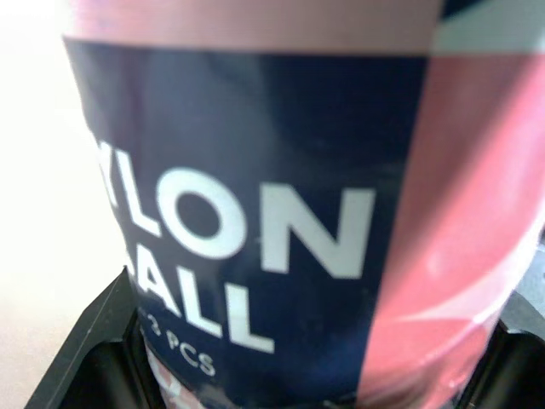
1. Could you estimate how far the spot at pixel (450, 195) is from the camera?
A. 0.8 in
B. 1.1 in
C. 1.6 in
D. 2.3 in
C. 1.6 in
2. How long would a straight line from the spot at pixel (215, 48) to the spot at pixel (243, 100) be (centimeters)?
0.6 cm
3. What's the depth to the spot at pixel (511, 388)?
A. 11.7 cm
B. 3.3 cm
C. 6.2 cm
C. 6.2 cm
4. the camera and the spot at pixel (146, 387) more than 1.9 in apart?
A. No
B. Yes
B. Yes
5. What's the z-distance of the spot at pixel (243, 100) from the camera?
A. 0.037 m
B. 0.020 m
A. 0.037 m
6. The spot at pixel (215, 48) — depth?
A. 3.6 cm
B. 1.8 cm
A. 3.6 cm
